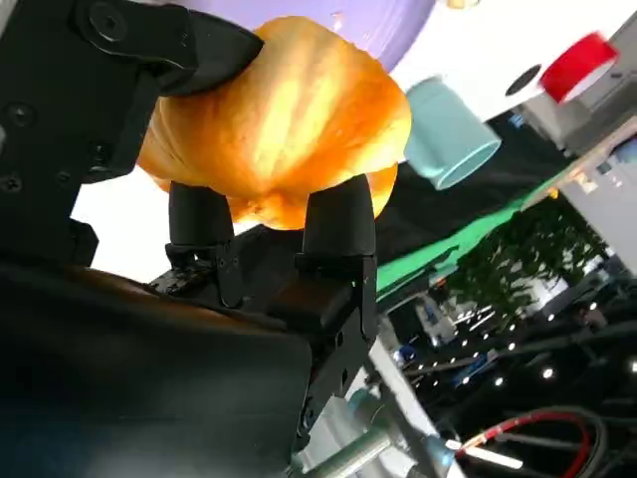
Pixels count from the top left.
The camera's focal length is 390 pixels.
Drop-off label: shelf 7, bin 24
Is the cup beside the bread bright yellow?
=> No, it's pale blue-green.
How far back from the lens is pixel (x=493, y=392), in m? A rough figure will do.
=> Around 5.3 m
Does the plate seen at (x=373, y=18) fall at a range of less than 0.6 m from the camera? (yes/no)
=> Yes
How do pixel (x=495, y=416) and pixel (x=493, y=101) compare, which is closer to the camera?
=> Pixel (x=493, y=101)
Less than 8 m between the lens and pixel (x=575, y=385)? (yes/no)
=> Yes
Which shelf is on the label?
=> Shelf 7.
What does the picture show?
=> A black robotic hand grips a golden-brown piece of bread above a white table, with a purple dish and a cup nearby.
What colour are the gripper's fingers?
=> Black.
